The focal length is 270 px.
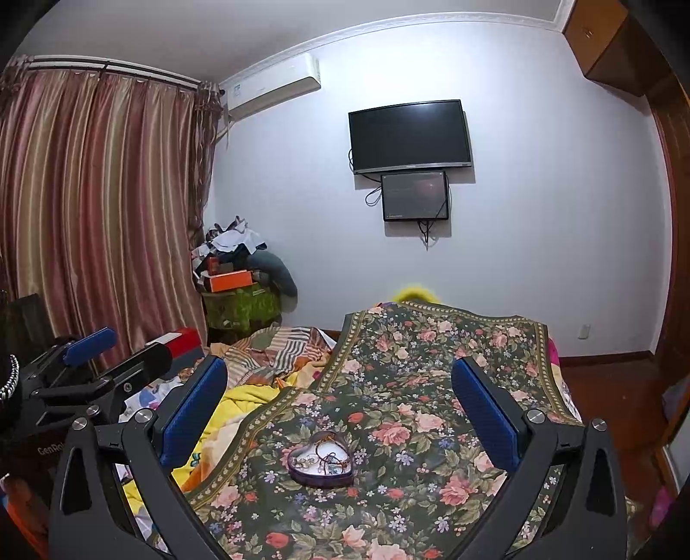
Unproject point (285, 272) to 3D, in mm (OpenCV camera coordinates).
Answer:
(-357, -86, 1863)

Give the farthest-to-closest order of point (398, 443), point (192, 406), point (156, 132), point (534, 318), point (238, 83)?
point (238, 83)
point (156, 132)
point (534, 318)
point (398, 443)
point (192, 406)

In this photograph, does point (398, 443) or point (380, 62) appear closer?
point (398, 443)

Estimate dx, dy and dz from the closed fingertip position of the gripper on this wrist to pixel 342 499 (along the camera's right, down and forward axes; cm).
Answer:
(0.7, 27.0, 16.2)

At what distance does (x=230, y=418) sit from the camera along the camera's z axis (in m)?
0.501

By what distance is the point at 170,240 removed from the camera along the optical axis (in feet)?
5.505

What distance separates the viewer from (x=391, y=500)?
0.283 m

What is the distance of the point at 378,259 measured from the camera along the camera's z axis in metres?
1.705

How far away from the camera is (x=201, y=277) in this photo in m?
1.734

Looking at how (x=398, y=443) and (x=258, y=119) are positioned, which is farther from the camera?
(x=258, y=119)

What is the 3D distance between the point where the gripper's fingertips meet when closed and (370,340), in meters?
0.729

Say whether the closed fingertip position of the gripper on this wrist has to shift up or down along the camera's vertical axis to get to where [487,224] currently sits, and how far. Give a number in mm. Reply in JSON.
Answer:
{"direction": "up", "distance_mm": 398}

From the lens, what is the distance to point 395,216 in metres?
1.524

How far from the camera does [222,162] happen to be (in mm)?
2064

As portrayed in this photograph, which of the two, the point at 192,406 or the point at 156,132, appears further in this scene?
the point at 156,132

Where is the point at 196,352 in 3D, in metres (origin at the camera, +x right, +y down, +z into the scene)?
(-0.702, 0.338, 1.184)

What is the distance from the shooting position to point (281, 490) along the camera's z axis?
300mm

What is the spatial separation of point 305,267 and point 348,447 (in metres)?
1.627

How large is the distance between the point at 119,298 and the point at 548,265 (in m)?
2.722

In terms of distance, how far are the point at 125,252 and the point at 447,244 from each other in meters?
2.101

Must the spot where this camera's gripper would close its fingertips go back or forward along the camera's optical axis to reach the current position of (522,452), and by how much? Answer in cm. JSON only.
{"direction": "back", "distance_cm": 7.3}

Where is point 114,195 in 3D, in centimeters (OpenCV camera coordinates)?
(-150.6, -60.7, 126.3)

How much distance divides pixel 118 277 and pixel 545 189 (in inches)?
107.97

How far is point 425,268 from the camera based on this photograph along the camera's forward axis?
1593 mm

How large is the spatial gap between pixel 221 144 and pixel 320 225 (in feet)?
4.303

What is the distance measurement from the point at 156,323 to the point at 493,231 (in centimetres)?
229.0

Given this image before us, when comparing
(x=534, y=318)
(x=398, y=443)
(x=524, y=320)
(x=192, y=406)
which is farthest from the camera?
(x=534, y=318)
